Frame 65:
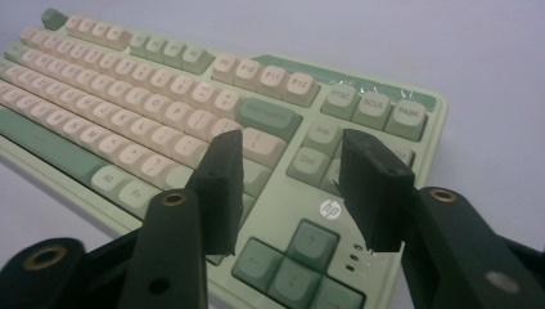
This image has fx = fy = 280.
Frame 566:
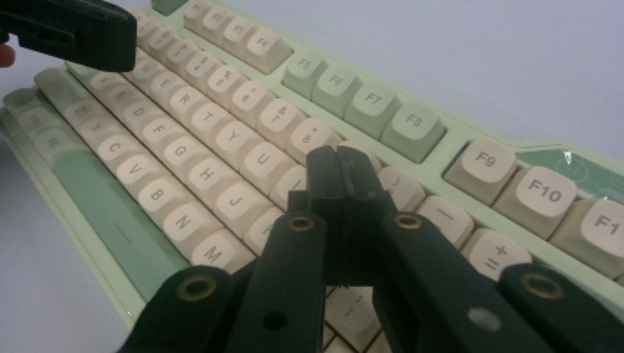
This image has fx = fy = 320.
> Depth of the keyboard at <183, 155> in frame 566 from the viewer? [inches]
~5.3 inches.
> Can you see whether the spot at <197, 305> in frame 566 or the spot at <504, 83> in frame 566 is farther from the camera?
The spot at <504, 83> in frame 566.
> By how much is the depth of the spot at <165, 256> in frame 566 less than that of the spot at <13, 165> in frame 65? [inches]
3.7 inches.
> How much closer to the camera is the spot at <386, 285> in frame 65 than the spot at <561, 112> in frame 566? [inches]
1.6 inches.
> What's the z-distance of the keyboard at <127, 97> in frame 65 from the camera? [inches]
~7.6 inches.
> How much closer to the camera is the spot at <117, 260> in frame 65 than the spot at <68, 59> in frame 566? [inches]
2.4 inches.
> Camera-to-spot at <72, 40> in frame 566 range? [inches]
~4.7 inches.
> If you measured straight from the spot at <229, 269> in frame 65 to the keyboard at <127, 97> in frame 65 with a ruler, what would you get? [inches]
~5.4 inches.
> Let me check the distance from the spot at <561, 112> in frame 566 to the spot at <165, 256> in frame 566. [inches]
~7.5 inches.
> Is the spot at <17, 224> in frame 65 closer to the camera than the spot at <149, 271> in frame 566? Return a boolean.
False
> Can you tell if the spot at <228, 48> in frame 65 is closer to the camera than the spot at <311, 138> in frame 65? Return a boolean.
False
